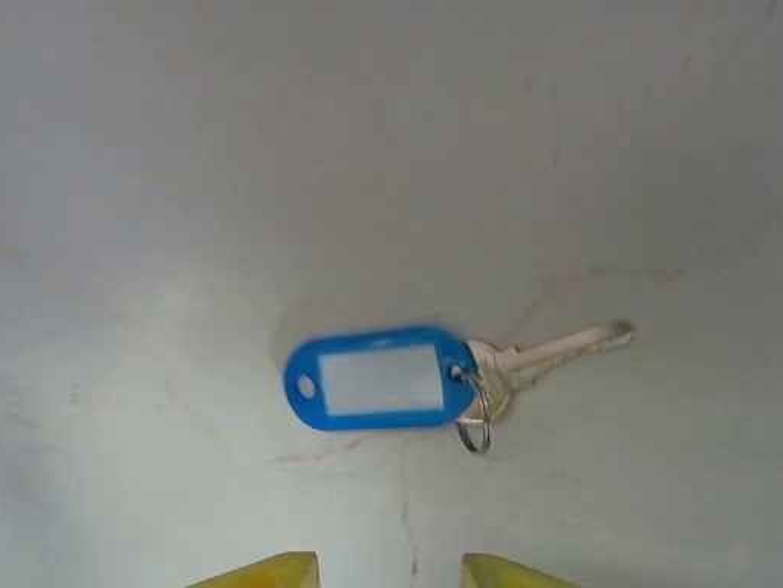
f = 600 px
[request] If the blue tag @ <380, 375> tows the silver key @ <554, 351> behind it, which way is the pair heading in the image, left or right?
[reply] left
[request] Suppose the picture is spun 180°: on which side of the blue tag @ <380, 375> does the silver key @ <554, 351> land, left or right?
[reply] left
